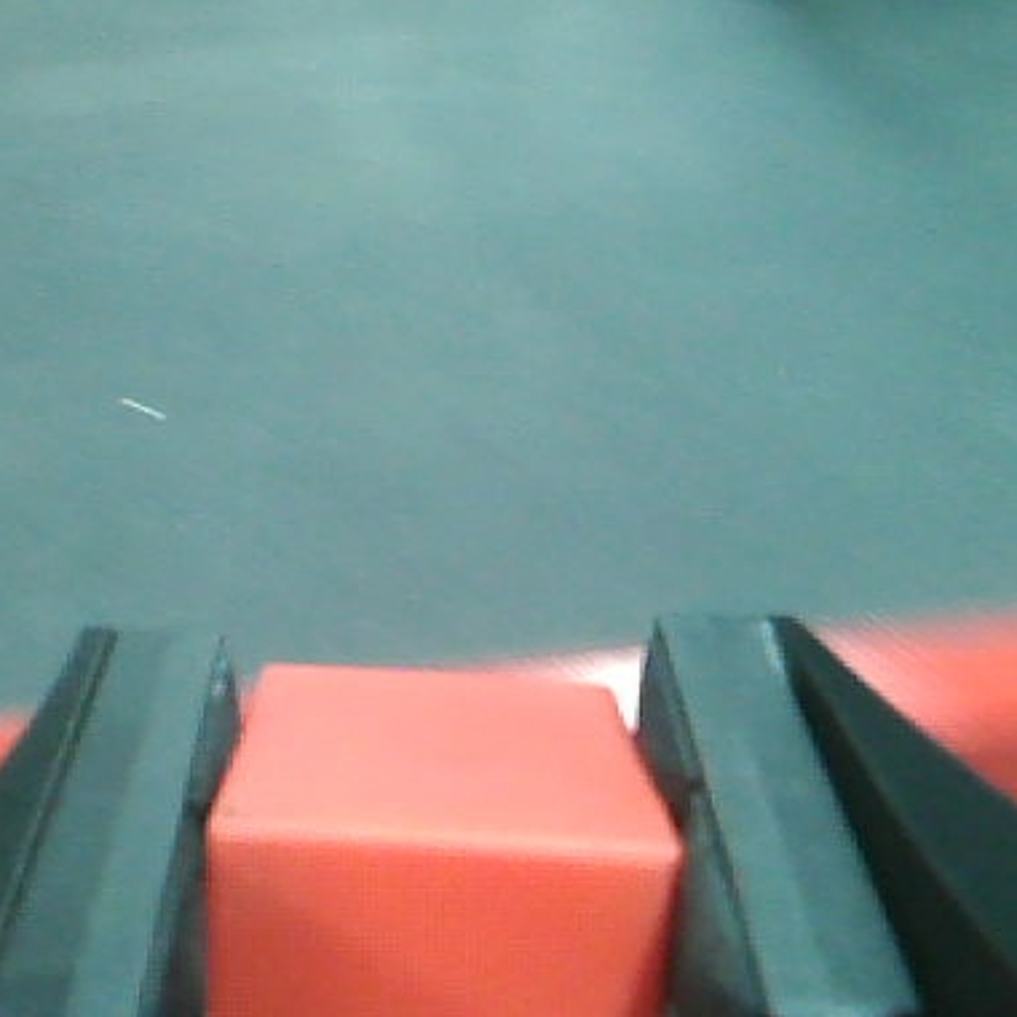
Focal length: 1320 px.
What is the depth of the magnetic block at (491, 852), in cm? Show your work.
Actual size ≈ 3.0 cm
Edge pixels: (210, 852), (681, 852)
Size in pixels = 681 - 210 = 471 px
Depth = focal length · actual size / size in pixels = 1320 · 3.0 / 471 = 8.4 cm
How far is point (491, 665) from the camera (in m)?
0.43
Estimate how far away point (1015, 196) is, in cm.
67.5
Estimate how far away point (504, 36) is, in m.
0.86
